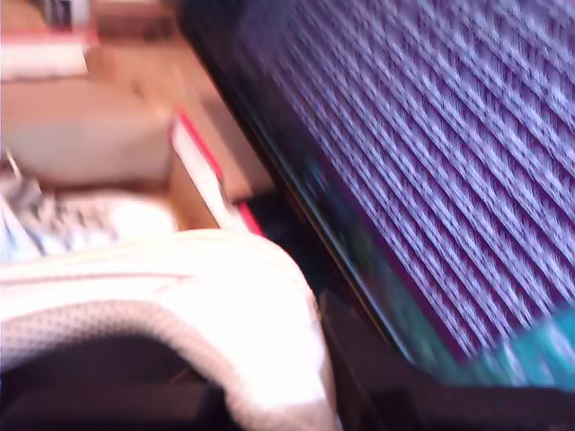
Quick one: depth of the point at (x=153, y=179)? roughly 17.3 in
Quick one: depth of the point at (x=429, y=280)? roughly 11.5 in
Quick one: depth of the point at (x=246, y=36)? roughly 15.4 in
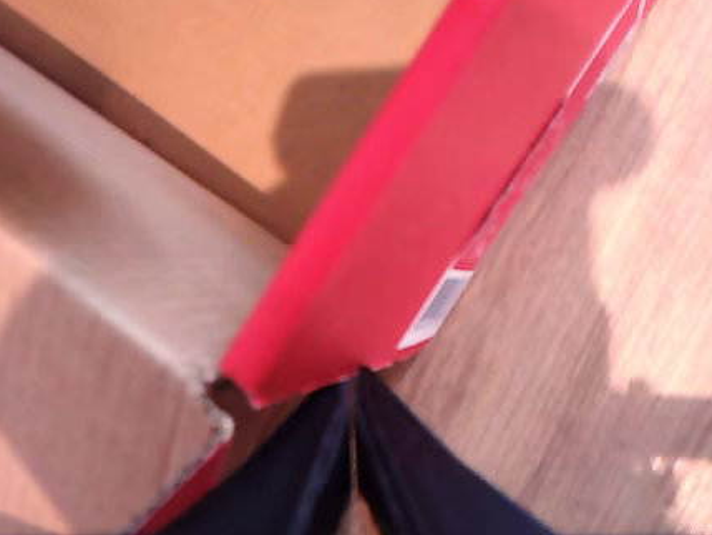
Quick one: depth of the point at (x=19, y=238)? roughly 4.0 in
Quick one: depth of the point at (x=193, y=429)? roughly 3.7 in
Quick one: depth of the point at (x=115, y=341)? roughly 3.8 in
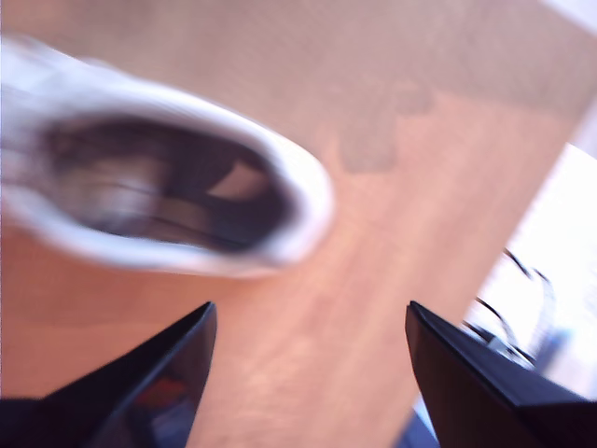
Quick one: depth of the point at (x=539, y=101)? roughly 11.0 in
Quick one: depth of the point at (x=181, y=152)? roughly 10.2 in
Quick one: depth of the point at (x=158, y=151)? roughly 10.1 in
